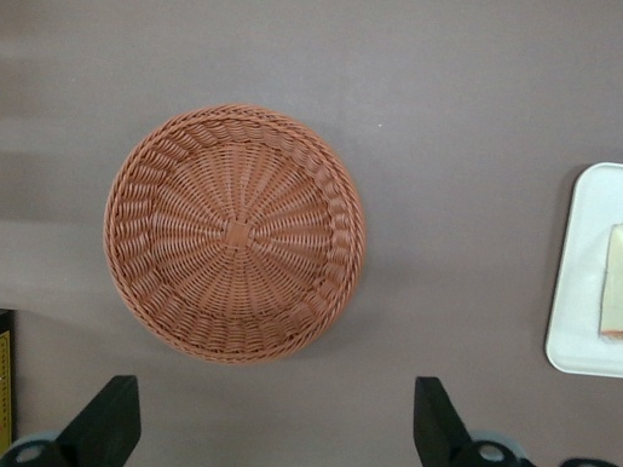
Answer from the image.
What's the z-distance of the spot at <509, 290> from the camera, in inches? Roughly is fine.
approx. 23 inches

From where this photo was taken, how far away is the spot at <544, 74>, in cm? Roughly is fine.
approx. 55 centimeters

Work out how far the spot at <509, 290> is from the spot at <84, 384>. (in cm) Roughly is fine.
approx. 56 centimeters

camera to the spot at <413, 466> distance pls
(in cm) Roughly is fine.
approx. 62 centimeters

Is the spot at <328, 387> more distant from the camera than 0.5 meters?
yep

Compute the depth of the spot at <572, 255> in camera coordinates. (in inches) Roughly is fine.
approx. 23 inches

